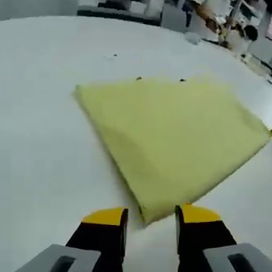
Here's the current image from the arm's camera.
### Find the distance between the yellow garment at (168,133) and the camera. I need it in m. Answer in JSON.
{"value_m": 0.228}

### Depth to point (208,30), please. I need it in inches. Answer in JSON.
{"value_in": 50.5}

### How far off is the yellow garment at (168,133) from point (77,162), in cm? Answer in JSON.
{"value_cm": 12.2}

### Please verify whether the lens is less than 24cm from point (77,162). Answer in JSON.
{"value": true}

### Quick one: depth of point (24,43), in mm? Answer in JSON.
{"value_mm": 344}

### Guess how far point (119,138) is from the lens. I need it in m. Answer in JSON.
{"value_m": 0.198}

